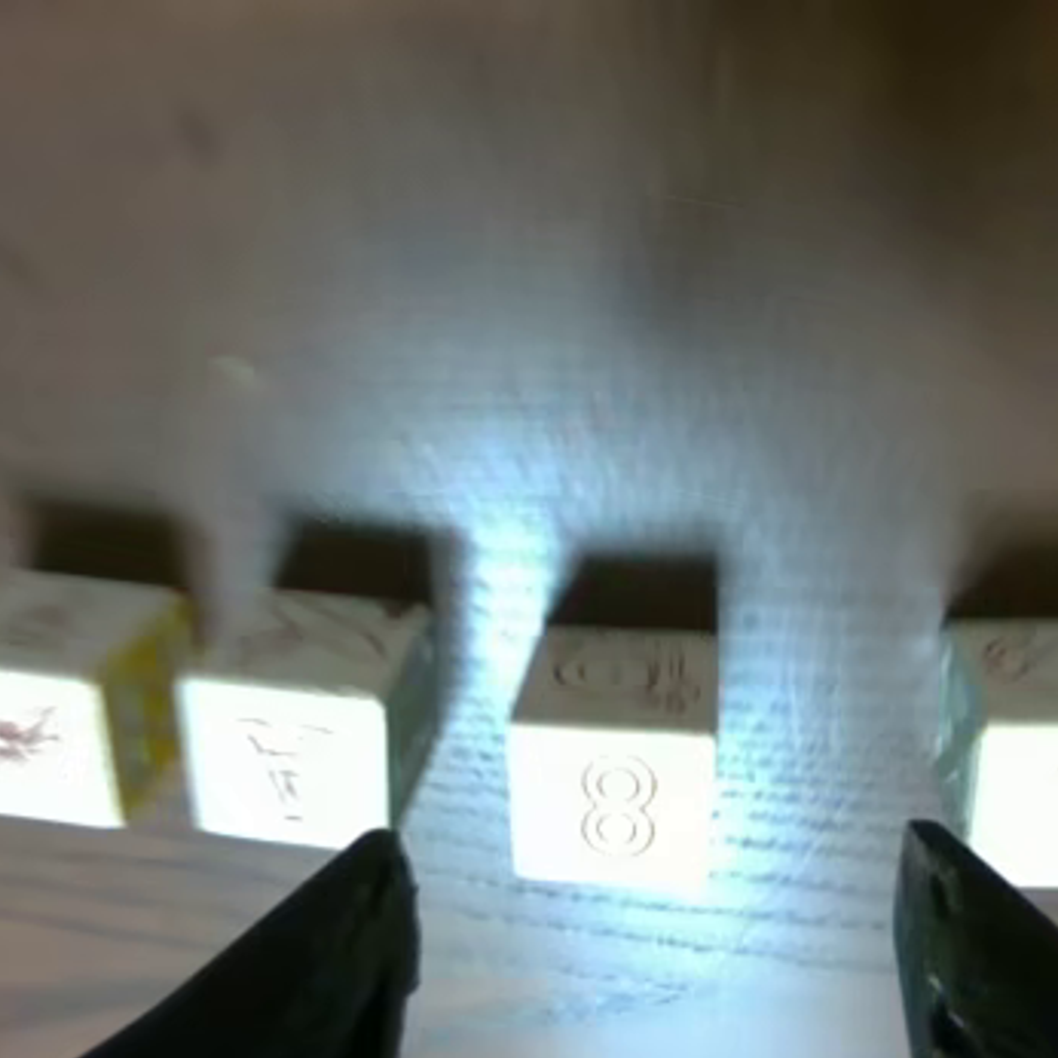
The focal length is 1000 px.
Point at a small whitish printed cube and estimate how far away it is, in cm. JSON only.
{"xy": [29, 686], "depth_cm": 15.3}
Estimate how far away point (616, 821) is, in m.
0.152
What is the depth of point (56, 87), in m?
0.145
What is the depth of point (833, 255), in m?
0.145
